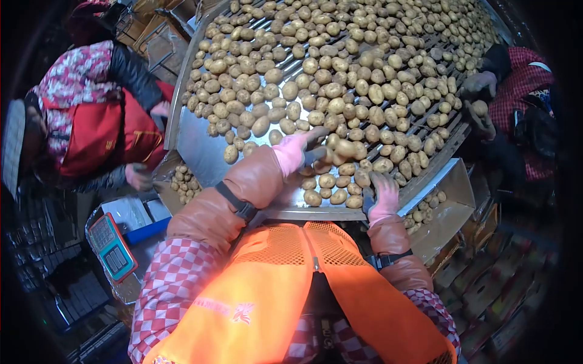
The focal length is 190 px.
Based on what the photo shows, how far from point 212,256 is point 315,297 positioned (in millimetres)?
173

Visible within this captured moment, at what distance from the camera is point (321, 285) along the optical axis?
20.0 centimetres

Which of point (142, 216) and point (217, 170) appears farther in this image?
point (142, 216)

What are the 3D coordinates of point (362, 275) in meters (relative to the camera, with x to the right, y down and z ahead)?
(0.109, 0.142, 0.222)

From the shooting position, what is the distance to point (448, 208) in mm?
584

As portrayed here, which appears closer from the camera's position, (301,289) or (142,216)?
(301,289)

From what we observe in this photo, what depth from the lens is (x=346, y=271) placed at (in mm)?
235

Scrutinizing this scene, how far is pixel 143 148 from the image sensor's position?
1.972 ft

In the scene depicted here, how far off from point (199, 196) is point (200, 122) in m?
0.365

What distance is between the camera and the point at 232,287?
0.189m

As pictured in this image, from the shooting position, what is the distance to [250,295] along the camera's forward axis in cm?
17.7

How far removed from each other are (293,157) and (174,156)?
0.604 meters

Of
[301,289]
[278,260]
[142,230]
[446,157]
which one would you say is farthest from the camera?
[142,230]

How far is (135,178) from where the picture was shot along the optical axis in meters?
0.553

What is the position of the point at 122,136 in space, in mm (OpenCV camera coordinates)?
(-587, -140, 469)

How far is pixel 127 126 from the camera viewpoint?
0.483 metres

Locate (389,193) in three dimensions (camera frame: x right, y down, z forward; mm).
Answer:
(273, 47, 433)

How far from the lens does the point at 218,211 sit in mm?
310

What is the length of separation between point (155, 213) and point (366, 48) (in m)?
1.191

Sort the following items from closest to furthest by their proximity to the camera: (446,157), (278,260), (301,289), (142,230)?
(301,289) < (278,260) < (446,157) < (142,230)

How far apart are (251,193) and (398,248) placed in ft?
1.196

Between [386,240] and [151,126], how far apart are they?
86.8cm

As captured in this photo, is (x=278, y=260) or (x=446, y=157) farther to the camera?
(x=446, y=157)
